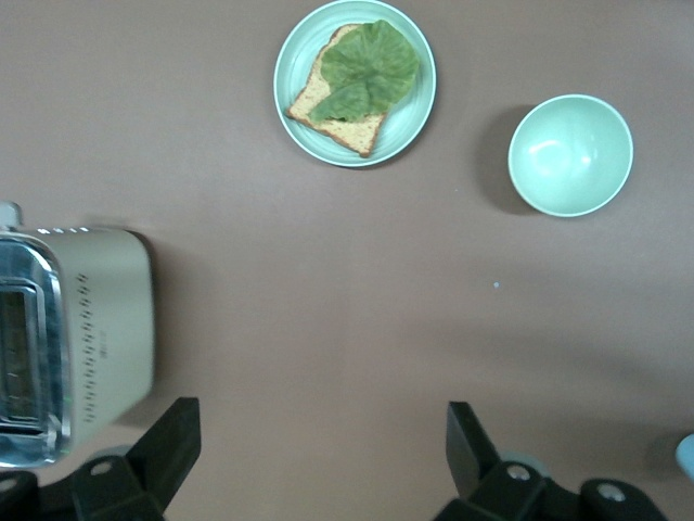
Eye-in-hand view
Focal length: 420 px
(1) In this picture, how far from the camera is the point at x=678, y=405? I need it in cm.
Solution: 53.9
(2) how about the green bowl at x=570, y=154, is it farther than 28cm from the camera
Answer yes or no.
Solution: yes
(3) Camera-to-point at x=486, y=296 range? I need it in cm.
Solution: 54.6
(4) If I drew a straight line from the plate at x=411, y=106 to the green bowl at x=570, y=154, how long would it be? I need it in cm.
Solution: 20.2
(5) Looking at this photo, what's the depth of the plate at x=411, y=106? I need it in cm.
Solution: 52.0
(6) depth check: the point at x=176, y=64 beyond the point at x=516, y=491? Answer yes or no.
Solution: yes
(7) Say the depth of the point at x=99, y=173. I need it in cm.
Solution: 57.7
